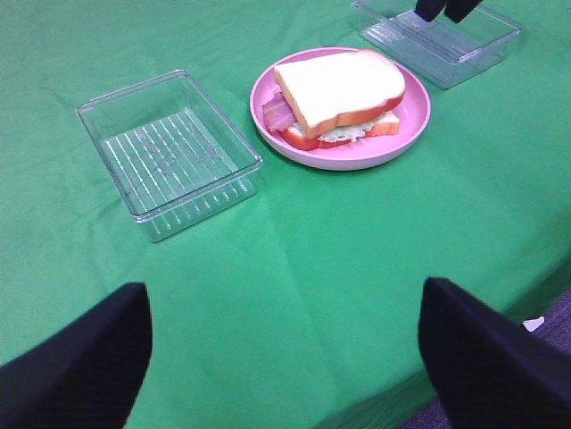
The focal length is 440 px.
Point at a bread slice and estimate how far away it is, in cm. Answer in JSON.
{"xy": [332, 91], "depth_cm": 49.6}
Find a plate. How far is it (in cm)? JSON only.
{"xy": [368, 152], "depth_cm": 49.7}
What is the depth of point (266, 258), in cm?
41.6
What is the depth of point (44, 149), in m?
0.52
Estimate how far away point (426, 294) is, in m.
0.12
